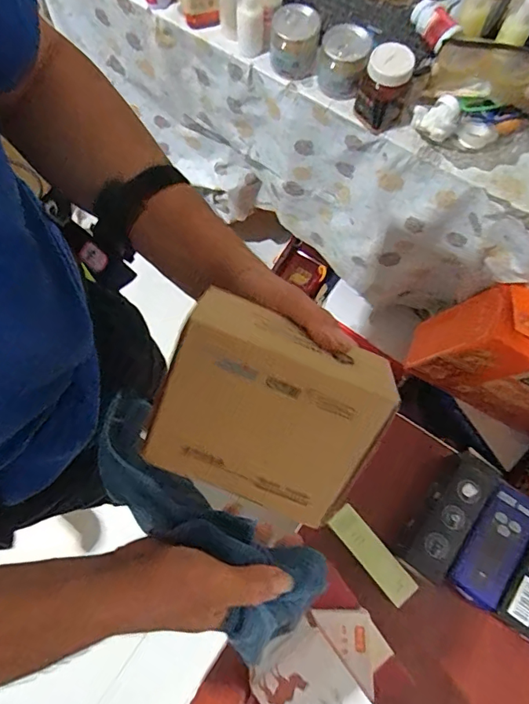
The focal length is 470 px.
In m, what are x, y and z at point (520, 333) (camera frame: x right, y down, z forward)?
(0.467, -0.034, 0.857)

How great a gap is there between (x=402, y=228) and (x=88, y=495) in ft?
2.393

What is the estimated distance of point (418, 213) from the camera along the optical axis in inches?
33.94

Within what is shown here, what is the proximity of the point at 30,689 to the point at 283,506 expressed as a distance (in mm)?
2046

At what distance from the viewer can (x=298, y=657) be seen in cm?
49.6

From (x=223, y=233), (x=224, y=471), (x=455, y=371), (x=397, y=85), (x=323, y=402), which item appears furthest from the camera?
(x=455, y=371)

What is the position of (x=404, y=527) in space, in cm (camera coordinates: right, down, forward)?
(21.1, 26.4, 71.2)

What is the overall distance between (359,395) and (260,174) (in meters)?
1.043

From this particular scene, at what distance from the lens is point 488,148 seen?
739 mm

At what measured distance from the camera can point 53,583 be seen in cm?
31.6

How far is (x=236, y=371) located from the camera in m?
0.301

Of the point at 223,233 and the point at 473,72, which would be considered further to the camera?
the point at 473,72

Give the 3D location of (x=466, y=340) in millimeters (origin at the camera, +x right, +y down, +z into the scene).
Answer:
(403, -24, 935)

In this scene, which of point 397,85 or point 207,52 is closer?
point 397,85

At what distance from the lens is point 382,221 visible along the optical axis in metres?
0.939

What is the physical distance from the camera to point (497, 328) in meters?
0.884

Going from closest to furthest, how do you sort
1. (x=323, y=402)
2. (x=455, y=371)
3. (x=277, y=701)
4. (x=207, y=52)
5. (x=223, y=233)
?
(x=323, y=402) < (x=223, y=233) < (x=277, y=701) < (x=207, y=52) < (x=455, y=371)

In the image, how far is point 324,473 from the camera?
0.328 metres

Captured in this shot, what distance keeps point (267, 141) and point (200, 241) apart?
2.212 ft

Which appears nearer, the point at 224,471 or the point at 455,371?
the point at 224,471

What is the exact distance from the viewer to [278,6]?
2.503 ft

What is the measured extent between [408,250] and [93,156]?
730 mm

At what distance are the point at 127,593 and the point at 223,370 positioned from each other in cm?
16.4
